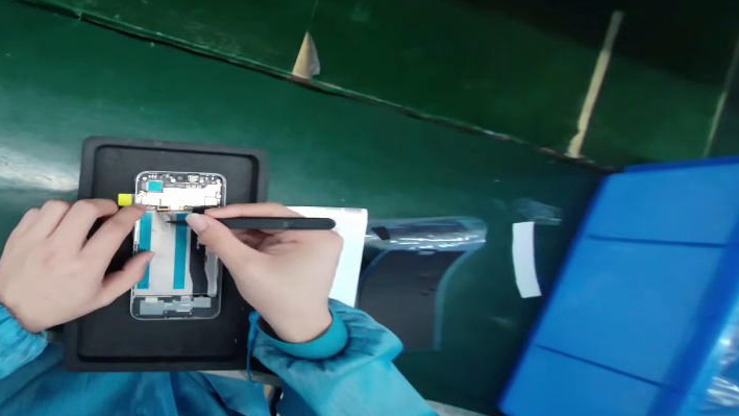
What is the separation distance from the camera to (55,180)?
0.19m

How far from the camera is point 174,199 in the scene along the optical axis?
244 mm

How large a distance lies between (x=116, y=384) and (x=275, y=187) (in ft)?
0.91

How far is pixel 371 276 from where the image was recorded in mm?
385

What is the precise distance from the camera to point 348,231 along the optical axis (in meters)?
0.35

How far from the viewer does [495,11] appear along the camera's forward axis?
0.46 metres

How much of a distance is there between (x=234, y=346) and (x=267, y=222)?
162 mm

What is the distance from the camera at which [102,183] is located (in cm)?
21.0

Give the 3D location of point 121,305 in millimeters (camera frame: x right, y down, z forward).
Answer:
(-164, 108, 223)

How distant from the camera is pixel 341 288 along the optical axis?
0.36 m

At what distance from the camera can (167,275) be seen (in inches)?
9.64

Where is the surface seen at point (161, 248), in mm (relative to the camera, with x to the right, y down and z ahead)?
(-137, 45, 242)

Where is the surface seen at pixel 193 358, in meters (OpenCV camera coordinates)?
(-0.114, 0.165, 0.256)

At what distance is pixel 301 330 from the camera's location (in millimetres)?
243

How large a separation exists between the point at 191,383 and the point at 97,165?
0.28m

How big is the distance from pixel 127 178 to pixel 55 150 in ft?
0.23

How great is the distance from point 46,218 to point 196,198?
124mm

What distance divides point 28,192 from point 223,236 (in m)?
0.16
